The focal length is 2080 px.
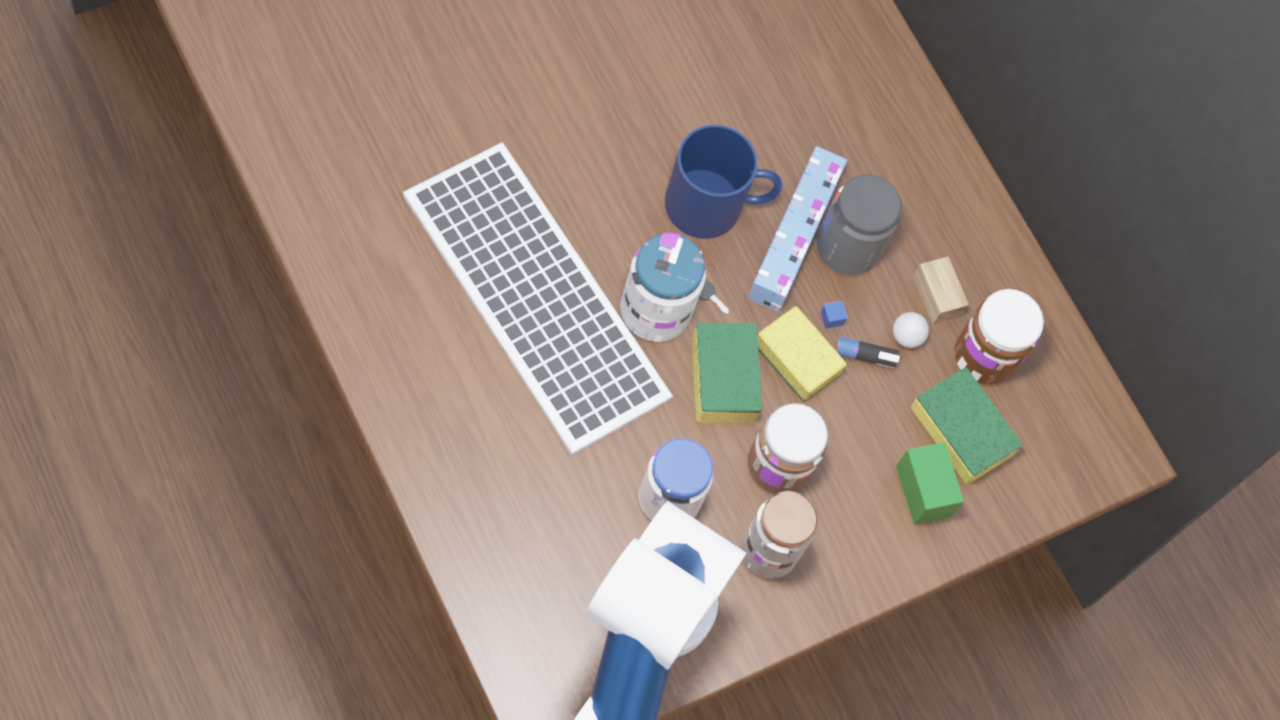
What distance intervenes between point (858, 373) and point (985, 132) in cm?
62.4

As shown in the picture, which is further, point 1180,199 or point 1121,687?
point 1121,687

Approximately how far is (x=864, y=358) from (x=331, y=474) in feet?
3.336

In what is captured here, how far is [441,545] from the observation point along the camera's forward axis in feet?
7.209

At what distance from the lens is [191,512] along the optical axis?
2.994m

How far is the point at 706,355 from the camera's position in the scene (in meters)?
2.274

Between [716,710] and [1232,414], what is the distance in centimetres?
88.0

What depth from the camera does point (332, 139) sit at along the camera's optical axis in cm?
236.1

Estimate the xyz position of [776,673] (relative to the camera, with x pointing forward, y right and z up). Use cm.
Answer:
(301.3, 19.8, -45.4)

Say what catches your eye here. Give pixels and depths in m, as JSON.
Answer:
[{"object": "sponge", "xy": [966, 425], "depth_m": 2.289}, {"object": "jar", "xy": [859, 224], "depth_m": 2.272}]

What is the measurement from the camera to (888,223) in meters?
2.277

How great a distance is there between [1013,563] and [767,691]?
432mm

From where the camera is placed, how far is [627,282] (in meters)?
2.263

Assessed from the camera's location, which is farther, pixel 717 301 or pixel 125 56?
pixel 125 56

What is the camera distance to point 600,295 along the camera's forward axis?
2.315 m

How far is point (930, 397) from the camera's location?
2297 mm

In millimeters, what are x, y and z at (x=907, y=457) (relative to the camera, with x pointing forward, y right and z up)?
(2252, 289, -105)

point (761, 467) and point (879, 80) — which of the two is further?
point (879, 80)
